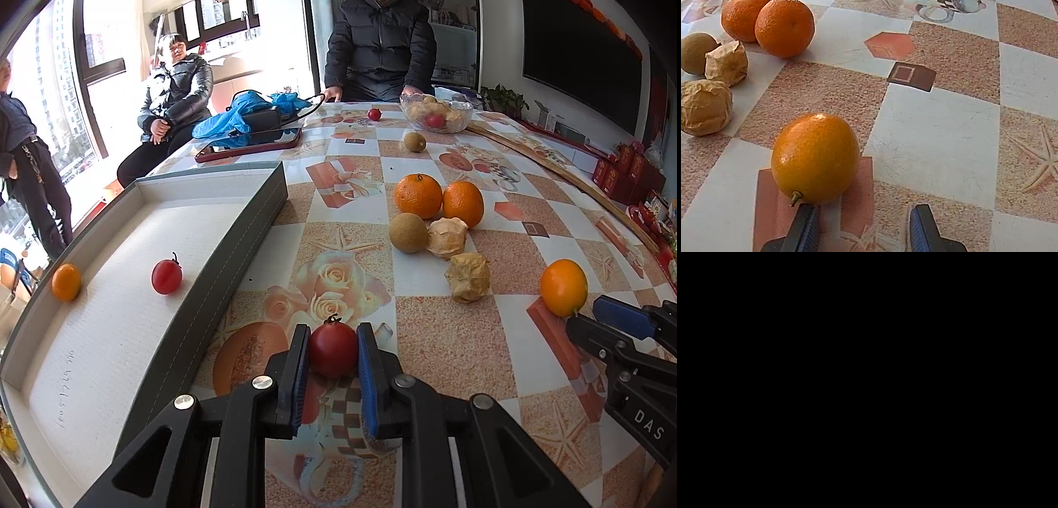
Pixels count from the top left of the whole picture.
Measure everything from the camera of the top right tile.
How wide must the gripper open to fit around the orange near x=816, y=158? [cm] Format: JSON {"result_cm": 3.3}
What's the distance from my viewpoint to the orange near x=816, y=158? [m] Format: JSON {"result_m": 0.112}
